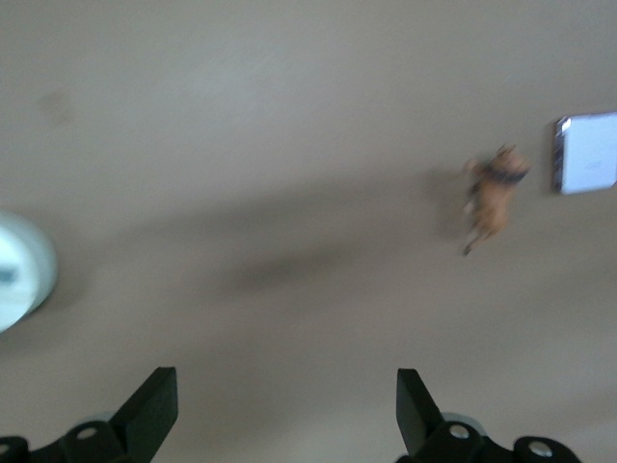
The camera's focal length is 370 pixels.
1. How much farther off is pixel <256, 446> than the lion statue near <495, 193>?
With the lion statue near <495, 193> set to zero depth, pixel <256, 446> sits at 8.9 centimeters.
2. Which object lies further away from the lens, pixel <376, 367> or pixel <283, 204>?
Of pixel <376, 367> and pixel <283, 204>, the more remote from the camera is pixel <376, 367>.
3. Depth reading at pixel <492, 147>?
The distance between the lens and pixel <492, 147> is 42.9 centimeters.
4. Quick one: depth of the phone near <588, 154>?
The phone near <588, 154> is at a depth of 44.2 centimeters.
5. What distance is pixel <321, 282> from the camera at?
The distance between the camera and pixel <321, 282> comes out to 44.3 centimeters.
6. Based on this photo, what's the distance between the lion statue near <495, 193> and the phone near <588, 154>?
As the crow flies, the lion statue near <495, 193> to the phone near <588, 154> is 14.8 centimeters.
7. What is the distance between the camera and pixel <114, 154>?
From the viewpoint of this photo, pixel <114, 154> is 37.8 centimeters away.
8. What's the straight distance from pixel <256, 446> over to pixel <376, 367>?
From pixel <256, 446> to pixel <376, 367> it is 18.9 centimeters.
